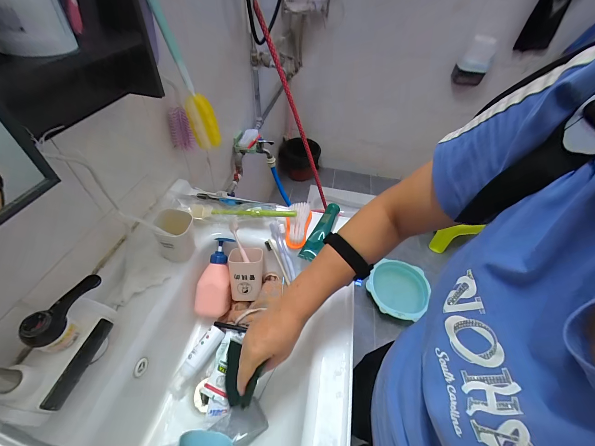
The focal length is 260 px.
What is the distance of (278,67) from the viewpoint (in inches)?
43.41

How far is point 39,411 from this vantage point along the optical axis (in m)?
0.305

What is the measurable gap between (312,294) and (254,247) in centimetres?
26.0

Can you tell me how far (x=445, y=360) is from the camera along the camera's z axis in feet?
0.643

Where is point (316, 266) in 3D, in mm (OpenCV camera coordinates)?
(27, 63, 369)

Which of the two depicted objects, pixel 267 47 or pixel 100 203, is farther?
pixel 267 47

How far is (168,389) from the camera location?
1.576 ft

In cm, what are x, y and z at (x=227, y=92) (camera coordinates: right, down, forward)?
(-30.0, -55.8, 109.5)

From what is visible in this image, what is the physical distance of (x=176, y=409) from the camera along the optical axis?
46.4 centimetres

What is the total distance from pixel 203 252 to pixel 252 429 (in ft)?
1.134

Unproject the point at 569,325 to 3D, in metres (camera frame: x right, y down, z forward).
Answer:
(0.143, 0.054, 0.135)

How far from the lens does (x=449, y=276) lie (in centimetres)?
22.6

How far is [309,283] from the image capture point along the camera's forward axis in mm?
363

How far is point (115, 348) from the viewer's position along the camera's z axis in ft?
1.365

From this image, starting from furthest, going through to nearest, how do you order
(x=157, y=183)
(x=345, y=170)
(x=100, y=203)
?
(x=345, y=170), (x=157, y=183), (x=100, y=203)

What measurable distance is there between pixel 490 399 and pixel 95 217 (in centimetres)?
56.5

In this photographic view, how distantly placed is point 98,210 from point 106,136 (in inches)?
4.96

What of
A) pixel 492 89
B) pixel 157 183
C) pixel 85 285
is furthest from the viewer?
pixel 492 89

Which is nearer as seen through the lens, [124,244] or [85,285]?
[85,285]

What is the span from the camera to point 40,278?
1.241 feet

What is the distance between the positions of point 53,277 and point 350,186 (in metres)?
1.725

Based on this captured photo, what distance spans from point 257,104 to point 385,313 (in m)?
1.166

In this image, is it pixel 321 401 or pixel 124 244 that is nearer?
pixel 321 401
